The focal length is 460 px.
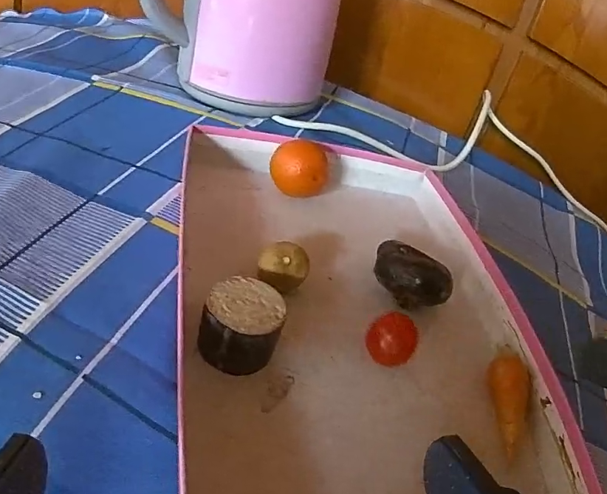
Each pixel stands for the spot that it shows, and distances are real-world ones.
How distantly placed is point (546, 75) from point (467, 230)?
12.93 inches

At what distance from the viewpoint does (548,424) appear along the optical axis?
201mm

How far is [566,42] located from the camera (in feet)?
1.450

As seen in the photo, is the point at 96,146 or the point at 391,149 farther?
the point at 391,149

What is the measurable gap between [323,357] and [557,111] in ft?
1.568

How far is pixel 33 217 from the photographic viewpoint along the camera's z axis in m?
0.232

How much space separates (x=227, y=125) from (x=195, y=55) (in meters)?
0.079

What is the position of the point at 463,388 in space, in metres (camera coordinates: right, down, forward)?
(0.086, 0.071, 0.221)

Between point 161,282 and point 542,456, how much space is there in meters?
0.221

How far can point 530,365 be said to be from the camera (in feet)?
0.732

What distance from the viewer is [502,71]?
19.41 inches

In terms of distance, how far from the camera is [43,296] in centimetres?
18.9

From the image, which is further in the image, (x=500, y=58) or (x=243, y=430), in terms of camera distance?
(x=500, y=58)

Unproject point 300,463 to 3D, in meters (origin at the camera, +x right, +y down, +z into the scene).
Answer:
(0.001, 0.084, 0.165)

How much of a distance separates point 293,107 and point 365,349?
0.269 metres

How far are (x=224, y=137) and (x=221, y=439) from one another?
209 millimetres

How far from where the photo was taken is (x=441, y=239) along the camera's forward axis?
32.0 cm

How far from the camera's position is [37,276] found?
0.198m

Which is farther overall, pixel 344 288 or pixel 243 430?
pixel 344 288

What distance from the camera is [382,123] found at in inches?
18.82

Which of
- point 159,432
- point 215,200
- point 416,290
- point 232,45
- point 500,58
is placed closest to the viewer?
point 159,432

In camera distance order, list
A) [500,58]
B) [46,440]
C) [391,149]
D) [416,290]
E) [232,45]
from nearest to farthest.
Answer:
[46,440], [416,290], [232,45], [391,149], [500,58]

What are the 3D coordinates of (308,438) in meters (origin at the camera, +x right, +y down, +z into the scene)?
(0.003, 0.078, 0.175)
